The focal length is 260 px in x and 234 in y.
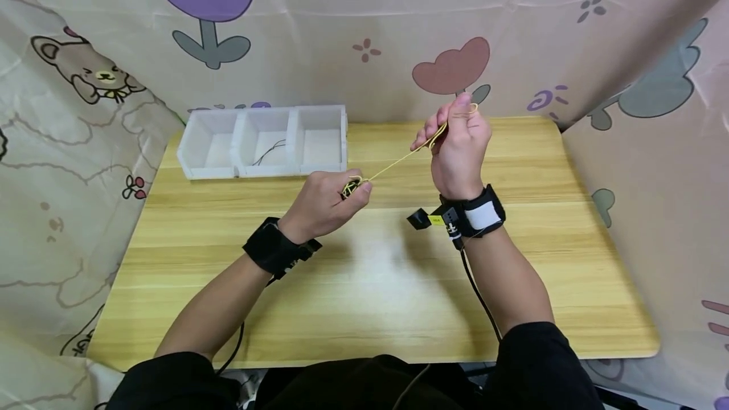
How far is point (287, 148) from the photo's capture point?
56.8cm

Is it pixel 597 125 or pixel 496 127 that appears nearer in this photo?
pixel 597 125

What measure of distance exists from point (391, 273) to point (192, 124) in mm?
577

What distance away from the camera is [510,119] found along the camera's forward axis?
662 mm

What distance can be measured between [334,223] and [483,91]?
52.3 centimetres

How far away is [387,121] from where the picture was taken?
68.5 centimetres

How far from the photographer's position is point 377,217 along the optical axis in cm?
56.0

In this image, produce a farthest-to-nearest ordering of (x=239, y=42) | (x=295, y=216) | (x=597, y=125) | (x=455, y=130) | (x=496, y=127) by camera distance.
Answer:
(x=496, y=127) > (x=597, y=125) > (x=239, y=42) > (x=295, y=216) > (x=455, y=130)

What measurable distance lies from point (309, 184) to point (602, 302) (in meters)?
0.55

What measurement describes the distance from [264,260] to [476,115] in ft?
1.02

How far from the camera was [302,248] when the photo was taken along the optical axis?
1.099ft

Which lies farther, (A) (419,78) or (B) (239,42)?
(A) (419,78)

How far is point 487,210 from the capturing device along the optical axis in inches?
11.94

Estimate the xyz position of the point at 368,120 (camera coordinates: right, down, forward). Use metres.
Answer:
(0.021, -0.243, 0.674)

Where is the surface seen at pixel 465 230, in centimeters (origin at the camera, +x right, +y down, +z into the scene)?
(13.2, 3.5, 32.8)

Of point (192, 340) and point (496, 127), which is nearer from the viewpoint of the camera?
point (192, 340)

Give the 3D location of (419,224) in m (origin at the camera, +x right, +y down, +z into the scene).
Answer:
(0.080, 0.028, 0.353)

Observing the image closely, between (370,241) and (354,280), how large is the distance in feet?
0.30

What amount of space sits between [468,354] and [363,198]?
367mm

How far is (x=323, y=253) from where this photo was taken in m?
0.54

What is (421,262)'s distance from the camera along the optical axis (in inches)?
20.22

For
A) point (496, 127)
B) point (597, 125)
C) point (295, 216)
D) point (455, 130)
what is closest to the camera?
point (455, 130)

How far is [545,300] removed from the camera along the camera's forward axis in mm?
337
